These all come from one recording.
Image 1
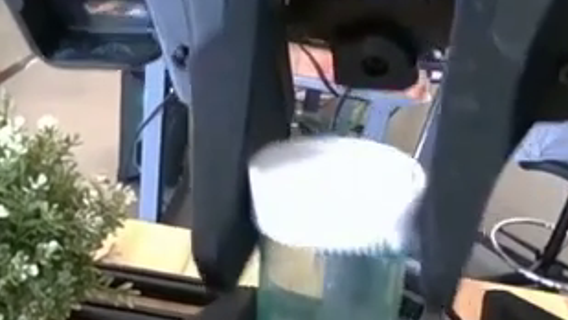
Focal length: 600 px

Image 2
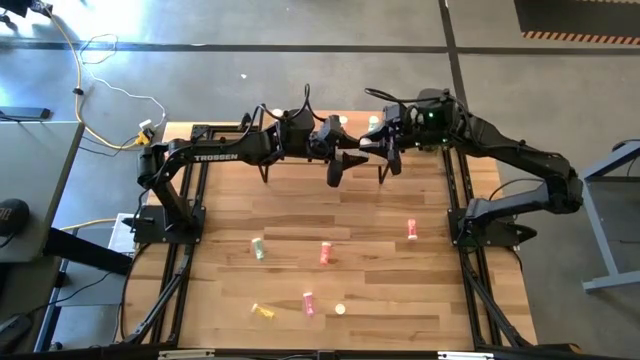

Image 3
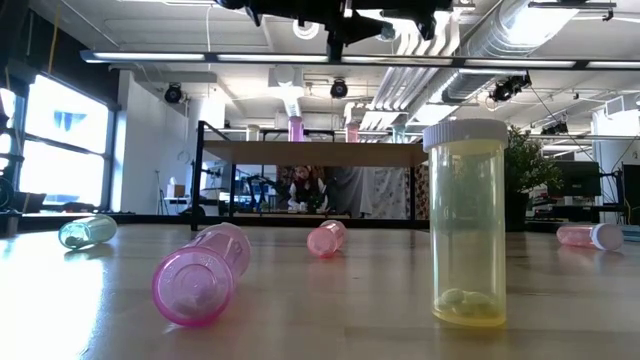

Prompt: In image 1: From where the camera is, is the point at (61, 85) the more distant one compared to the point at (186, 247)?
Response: Yep

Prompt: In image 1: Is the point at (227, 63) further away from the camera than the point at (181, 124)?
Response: Nope

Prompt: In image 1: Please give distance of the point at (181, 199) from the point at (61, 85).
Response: 137.4 cm

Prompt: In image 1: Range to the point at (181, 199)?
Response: 212.3 cm

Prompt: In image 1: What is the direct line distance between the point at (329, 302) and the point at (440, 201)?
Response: 2.5 cm

